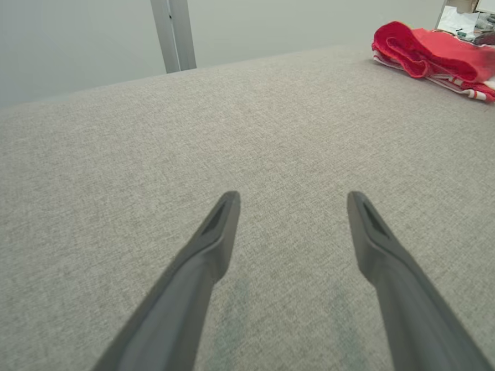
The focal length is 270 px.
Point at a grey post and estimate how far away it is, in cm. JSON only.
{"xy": [174, 30], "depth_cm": 58.4}
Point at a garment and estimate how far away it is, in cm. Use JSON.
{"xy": [437, 59], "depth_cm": 32.1}
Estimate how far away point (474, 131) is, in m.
0.26
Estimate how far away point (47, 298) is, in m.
0.12
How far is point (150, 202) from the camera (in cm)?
16.0
